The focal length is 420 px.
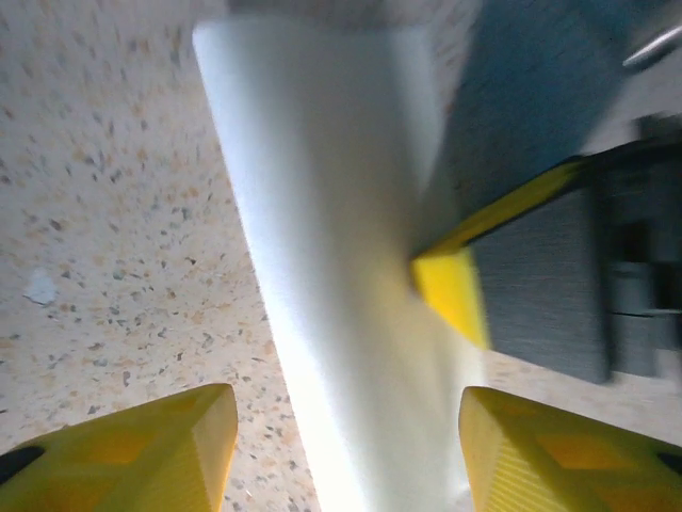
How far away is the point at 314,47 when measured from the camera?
0.137m

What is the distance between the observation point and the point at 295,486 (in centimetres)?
15.6

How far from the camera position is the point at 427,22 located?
5.91 inches

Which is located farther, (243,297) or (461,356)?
(461,356)

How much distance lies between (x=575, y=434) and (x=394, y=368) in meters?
0.095

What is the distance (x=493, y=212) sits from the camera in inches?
5.52

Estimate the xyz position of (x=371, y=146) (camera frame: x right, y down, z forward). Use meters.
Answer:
(0.011, -0.039, 0.148)

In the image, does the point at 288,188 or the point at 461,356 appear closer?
the point at 288,188

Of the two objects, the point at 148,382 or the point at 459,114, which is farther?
the point at 459,114

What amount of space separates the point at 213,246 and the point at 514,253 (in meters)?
0.093

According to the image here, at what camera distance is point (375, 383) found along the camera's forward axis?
0.522 feet

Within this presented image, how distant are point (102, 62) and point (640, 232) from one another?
15.5 centimetres

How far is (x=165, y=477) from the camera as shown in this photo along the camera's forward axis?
0.061 meters

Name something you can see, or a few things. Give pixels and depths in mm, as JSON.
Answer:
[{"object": "paper", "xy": [341, 268], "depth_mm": 148}]

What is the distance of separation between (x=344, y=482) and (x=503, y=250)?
0.111 metres

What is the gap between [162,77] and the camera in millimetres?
125

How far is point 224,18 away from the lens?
0.422 feet

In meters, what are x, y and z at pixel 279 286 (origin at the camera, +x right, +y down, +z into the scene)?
(-0.021, 0.011, 0.144)
